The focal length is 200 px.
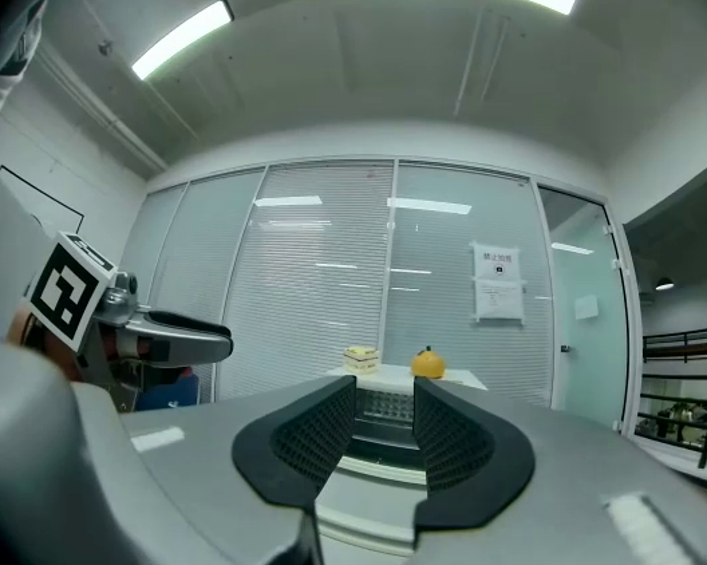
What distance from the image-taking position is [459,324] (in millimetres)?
999

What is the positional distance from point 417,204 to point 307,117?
1.487 meters

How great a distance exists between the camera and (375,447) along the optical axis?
47.4 cm

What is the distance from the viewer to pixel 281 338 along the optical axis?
1.171m

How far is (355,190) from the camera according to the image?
1333mm

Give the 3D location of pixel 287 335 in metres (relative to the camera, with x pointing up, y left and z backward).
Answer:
(-0.311, 0.396, -1.168)

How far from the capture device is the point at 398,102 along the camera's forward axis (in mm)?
1507

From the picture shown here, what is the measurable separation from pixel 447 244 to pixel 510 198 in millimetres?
648

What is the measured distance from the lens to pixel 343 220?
128.6 cm

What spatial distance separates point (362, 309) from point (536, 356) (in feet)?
3.540

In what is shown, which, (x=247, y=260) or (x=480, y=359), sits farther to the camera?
(x=247, y=260)

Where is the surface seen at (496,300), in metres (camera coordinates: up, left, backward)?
(-0.107, -0.809, -0.973)

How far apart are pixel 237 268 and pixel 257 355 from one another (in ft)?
2.008

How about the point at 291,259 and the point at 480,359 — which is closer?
the point at 480,359

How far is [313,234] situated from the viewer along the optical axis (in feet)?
4.261

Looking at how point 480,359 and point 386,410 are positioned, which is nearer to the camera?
point 386,410

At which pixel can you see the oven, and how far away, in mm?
[387,406], 647 mm

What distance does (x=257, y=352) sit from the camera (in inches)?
46.35
